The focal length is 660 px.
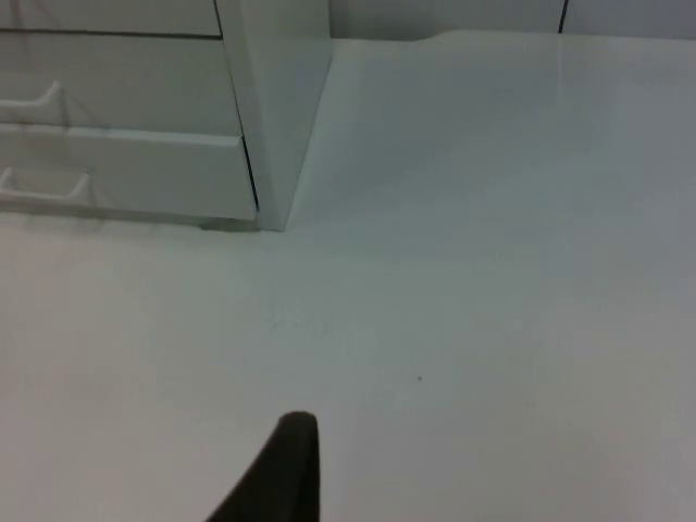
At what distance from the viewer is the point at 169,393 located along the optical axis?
17.97 inches

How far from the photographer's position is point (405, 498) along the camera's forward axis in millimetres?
399

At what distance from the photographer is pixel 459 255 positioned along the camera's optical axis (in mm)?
519

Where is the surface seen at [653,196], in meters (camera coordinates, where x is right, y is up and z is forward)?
(0.249, 0.068, 0.544)

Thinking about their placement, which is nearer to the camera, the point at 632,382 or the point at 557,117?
the point at 632,382

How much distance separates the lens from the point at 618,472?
40.0 centimetres

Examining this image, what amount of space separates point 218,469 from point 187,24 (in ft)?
0.898

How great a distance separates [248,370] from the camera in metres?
0.464

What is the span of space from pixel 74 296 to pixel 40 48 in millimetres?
185

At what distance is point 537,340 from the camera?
46.3 cm

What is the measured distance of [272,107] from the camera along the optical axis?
478 mm

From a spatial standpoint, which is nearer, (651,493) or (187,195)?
(651,493)

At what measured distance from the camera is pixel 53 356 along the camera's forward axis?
0.483 meters

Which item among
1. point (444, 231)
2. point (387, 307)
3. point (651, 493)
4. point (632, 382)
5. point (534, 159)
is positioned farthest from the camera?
point (534, 159)

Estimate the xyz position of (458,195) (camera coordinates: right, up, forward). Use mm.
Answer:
(95, 72, 562)

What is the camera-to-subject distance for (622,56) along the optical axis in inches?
26.43

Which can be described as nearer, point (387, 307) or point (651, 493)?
point (651, 493)

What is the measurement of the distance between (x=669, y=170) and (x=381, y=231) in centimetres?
24.9

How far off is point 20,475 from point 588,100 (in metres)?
0.564

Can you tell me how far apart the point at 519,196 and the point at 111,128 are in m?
0.324

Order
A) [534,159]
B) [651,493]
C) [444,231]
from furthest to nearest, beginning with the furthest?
1. [534,159]
2. [444,231]
3. [651,493]

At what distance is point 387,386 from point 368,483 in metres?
0.068

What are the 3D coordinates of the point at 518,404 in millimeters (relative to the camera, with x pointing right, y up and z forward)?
(112, -81, 433)
